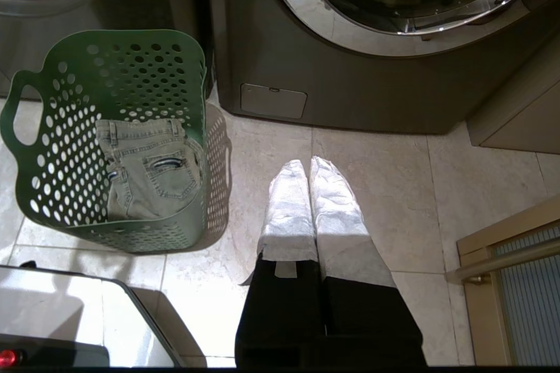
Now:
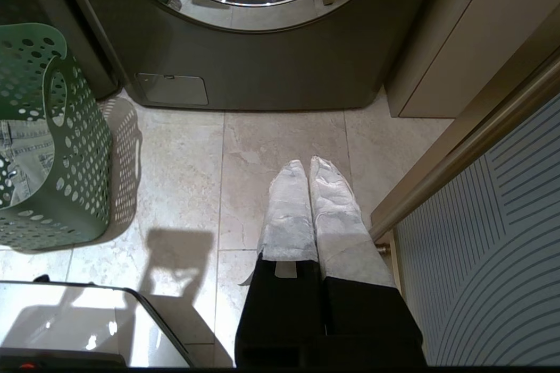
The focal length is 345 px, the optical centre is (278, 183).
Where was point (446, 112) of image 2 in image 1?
[532, 146]
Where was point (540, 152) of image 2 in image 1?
out of view
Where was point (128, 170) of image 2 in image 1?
[219, 178]
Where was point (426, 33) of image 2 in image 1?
[537, 72]
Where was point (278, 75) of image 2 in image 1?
[382, 98]
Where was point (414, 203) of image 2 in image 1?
out of view
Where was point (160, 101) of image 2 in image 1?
[253, 111]
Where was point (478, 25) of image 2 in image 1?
out of view
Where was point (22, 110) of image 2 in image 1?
[122, 110]
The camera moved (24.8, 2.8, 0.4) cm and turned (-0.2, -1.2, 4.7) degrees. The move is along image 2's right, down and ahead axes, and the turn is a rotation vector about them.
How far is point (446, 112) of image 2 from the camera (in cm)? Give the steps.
In image 1: (532, 146)
Lens distortion: small
With the camera's turn undone = (532, 146) rotated by (0.2, 1.2, -4.7) degrees = (539, 123)
Disparity in x = 539 - 446 = 93 px
Pixels from centre = 539 - 278 = 261 px
Depth = (focal length * move right - pixels from centre * move ahead) / disparity = (345 * 24.8 - 261 * 0.4) / 93 = (8556 - 104.4) / 93 = 8451.6 / 93 = 90.9 cm
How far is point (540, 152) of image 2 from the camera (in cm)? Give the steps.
In image 1: out of view, so can't triangulate
Estimated depth ≈ 34.3 cm
